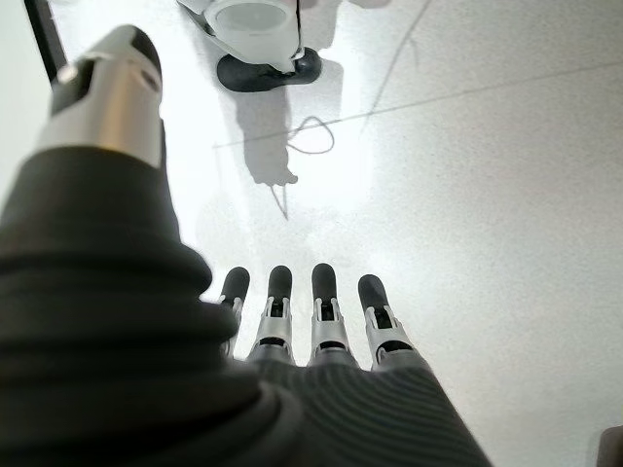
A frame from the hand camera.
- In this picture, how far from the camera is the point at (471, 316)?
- 20 inches
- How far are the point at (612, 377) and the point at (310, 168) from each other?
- 28 inches
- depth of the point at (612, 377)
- 21 inches
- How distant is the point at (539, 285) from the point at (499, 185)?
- 8 inches
